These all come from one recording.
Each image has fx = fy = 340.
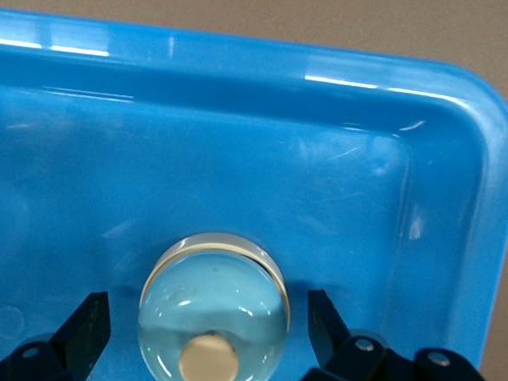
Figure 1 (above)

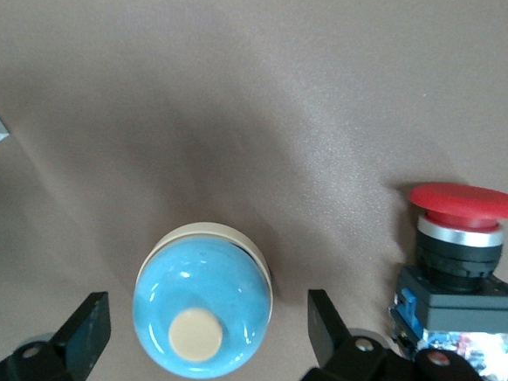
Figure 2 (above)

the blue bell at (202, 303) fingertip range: 4.0 centimeters
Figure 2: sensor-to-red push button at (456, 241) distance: 12.5 centimeters
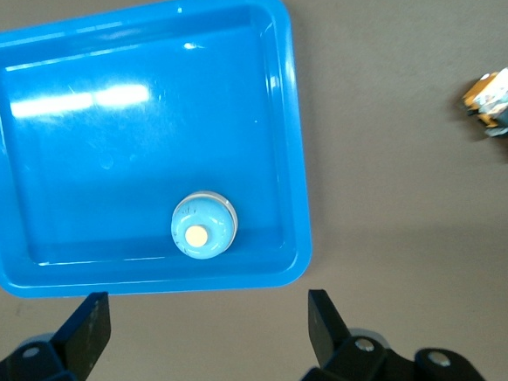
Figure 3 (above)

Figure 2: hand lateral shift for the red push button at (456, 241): right by 9.5 centimeters
